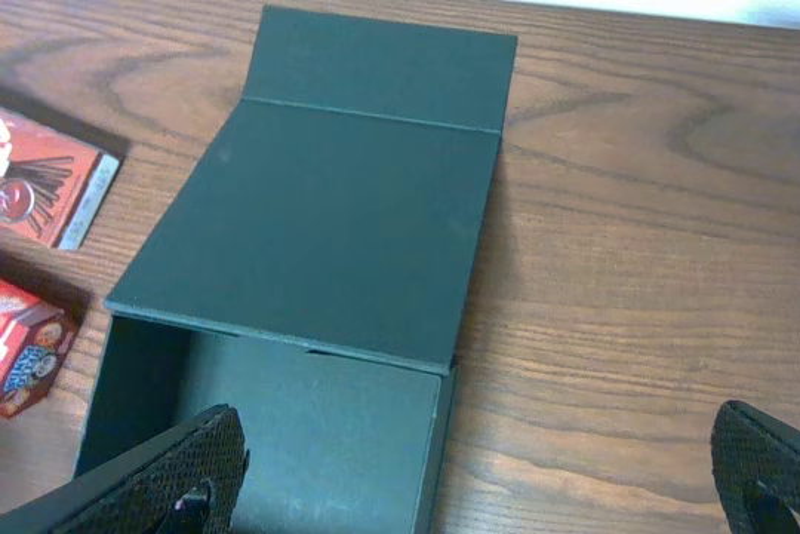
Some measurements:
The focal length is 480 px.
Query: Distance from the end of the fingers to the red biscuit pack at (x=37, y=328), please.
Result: 37.5 centimeters
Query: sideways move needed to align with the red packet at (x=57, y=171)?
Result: left by 30.5 centimeters
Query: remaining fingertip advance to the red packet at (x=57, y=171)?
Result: 27.2 centimeters
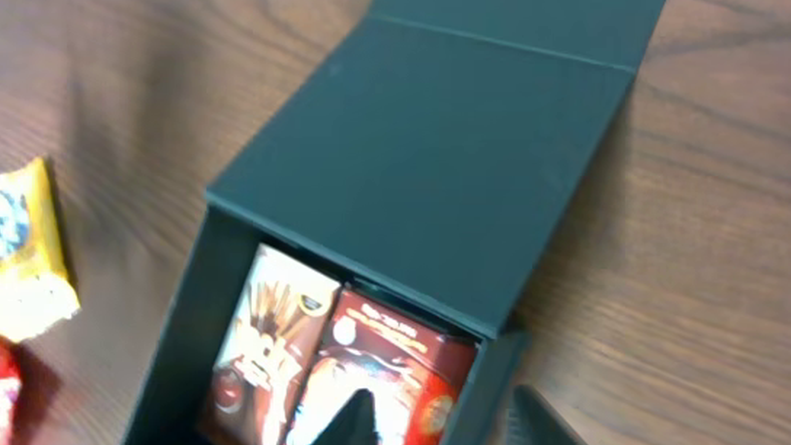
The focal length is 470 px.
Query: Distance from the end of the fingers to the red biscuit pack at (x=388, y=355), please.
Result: 13.8 centimeters
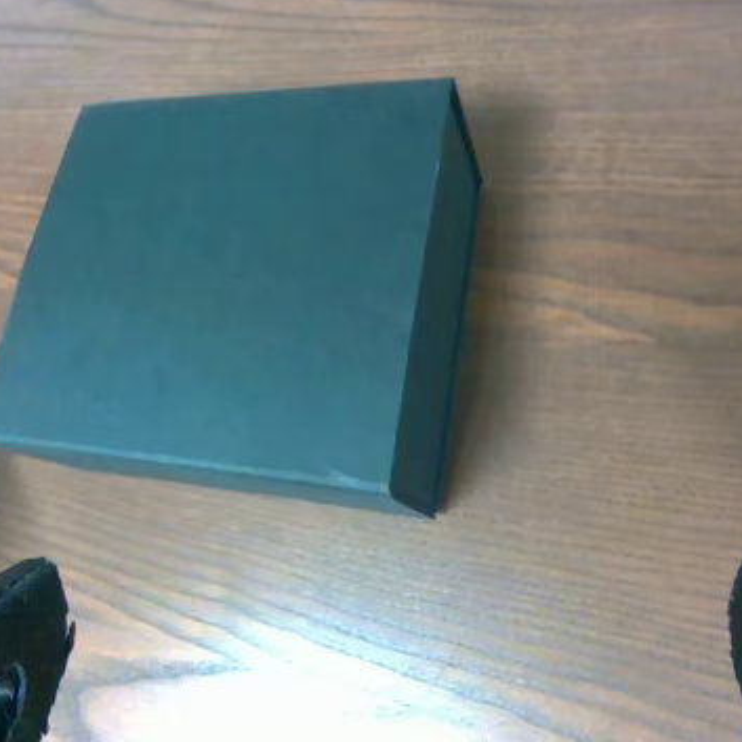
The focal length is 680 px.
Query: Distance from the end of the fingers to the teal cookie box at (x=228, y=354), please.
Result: 19.9 centimeters
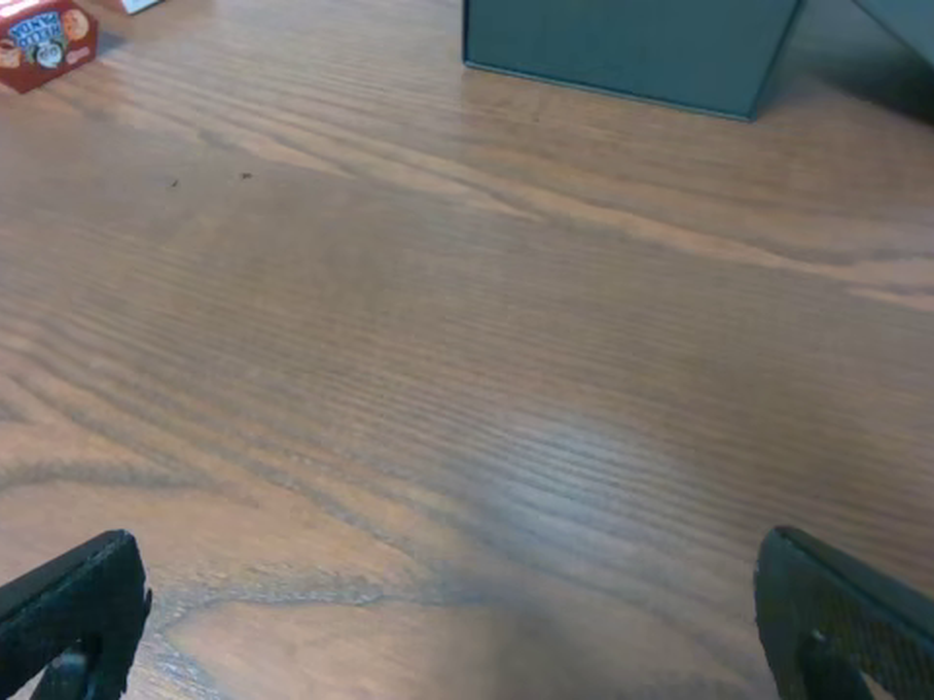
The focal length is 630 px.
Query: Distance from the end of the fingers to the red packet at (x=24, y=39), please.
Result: 44.5 centimeters
